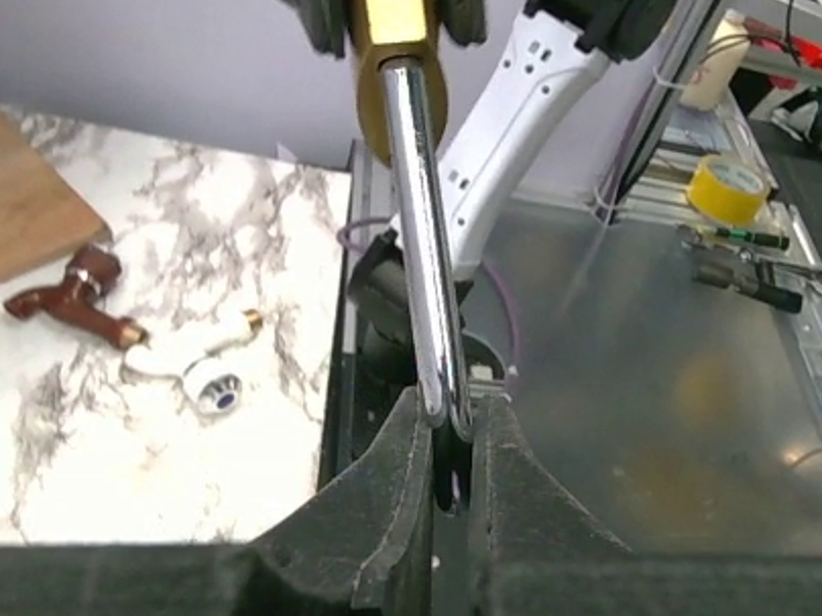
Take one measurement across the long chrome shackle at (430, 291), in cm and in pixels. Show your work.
Physical size ≈ 5.7 cm
Endpoints: (399, 59), (449, 424)
Apparent size = √((449 − 399)² + (424 − 59)²) = 368 px
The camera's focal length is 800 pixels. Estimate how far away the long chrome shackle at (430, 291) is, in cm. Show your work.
Depth = focal length × physical size / apparent size = 800 × 5.7 / 368 = 12.4 cm
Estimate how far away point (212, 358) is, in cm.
62.4
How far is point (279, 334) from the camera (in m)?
0.696
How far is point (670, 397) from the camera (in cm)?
78.4
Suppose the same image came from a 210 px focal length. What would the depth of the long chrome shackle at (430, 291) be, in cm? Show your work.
Depth = focal length × physical size / apparent size = 210 × 5.7 / 368 = 3.3 cm
